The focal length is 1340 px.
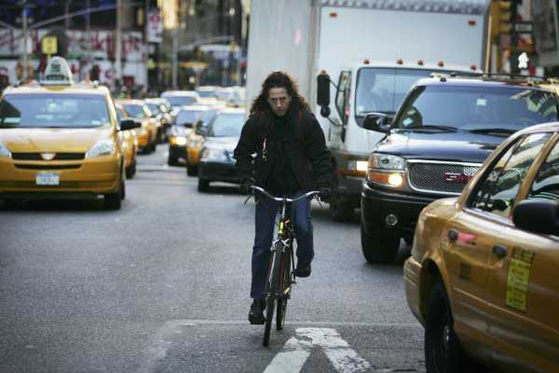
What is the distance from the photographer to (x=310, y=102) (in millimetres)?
20328

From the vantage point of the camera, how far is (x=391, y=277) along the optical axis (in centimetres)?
1241

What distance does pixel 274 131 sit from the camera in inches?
357

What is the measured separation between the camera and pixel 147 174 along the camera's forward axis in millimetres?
30328

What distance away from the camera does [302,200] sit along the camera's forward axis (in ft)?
29.4

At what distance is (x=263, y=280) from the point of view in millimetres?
9117

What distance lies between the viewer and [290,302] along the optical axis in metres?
10.6

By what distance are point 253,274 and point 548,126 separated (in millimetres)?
3260

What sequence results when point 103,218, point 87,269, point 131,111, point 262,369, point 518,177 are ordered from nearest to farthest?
point 518,177, point 262,369, point 87,269, point 103,218, point 131,111

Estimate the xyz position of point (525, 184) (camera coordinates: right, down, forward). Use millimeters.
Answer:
(1116, -11, 6070)

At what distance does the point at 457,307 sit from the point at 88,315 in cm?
400

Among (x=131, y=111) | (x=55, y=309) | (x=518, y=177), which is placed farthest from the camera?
(x=131, y=111)

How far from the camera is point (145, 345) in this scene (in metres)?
8.50

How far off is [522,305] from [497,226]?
701 mm

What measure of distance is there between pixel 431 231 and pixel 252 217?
11639 millimetres

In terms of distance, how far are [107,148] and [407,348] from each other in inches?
435

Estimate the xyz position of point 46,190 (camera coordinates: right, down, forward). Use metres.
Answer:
(-3.25, 0.06, 18.66)

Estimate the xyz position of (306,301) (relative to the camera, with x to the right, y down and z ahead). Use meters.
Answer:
(0.22, 0.92, 10.69)

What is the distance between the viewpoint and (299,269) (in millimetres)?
9211

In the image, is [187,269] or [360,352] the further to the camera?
[187,269]

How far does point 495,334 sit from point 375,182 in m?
7.11

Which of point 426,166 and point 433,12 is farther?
point 433,12

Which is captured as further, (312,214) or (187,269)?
(312,214)
